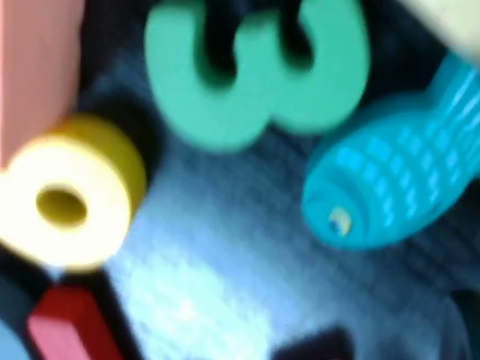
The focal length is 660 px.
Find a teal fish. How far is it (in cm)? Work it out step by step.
Position in the image: (398, 165)
Edge pixels: (370, 105), (436, 218)
Span in the image = sqrt((436 - 370)**2 + (218 - 105)**2) = 131 px
Actual span ~ 2.2 cm
Distance from the camera = focal length * actual span / span in the image = 660 * 2.2 / 131 = 11.1 cm
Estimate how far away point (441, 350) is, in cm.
11.8
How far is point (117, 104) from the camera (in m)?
0.12
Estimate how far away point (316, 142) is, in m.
0.12
